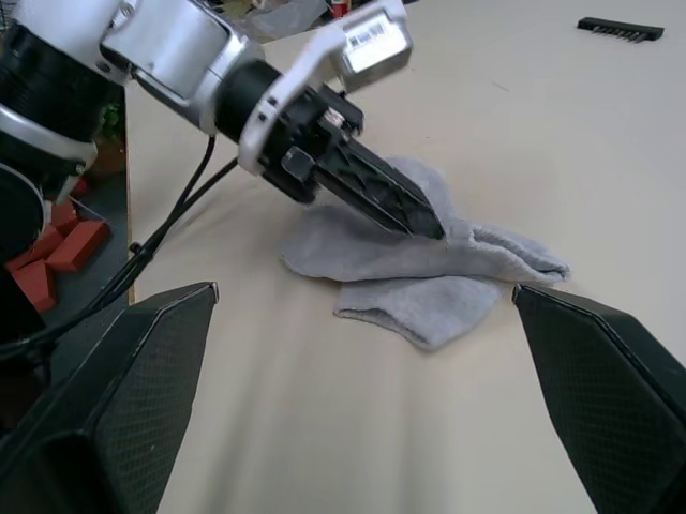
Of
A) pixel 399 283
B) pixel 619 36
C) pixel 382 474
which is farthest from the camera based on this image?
pixel 619 36

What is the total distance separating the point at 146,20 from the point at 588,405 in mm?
250

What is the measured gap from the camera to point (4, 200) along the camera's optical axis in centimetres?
25.0

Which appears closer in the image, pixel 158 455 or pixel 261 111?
pixel 158 455

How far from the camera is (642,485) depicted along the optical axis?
61 millimetres

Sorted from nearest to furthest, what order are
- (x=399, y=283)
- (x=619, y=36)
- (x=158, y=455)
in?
(x=158, y=455), (x=399, y=283), (x=619, y=36)

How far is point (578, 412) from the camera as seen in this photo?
0.08m

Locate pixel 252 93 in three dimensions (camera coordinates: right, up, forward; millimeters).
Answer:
(-49, 86, 224)

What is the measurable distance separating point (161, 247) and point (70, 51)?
0.15 metres

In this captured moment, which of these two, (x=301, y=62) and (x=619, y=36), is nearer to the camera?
(x=301, y=62)

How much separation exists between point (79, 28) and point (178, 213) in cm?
16.6

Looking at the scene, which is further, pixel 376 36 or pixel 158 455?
pixel 376 36

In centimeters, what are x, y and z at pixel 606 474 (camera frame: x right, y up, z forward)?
(4.4, -3.7, 7.0)

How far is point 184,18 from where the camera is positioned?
0.695 ft

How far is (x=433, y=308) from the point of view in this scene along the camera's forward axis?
23.3 centimetres

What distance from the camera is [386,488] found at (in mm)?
177

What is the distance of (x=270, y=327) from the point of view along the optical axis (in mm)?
254

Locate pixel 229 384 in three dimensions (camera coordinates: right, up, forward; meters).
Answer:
(-0.063, -0.073, 0.231)

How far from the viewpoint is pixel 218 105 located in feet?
0.76

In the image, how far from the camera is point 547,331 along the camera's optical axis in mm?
90

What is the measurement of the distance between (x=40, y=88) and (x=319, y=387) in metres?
0.23

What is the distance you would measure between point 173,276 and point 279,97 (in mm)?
166

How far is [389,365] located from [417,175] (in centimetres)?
15.6
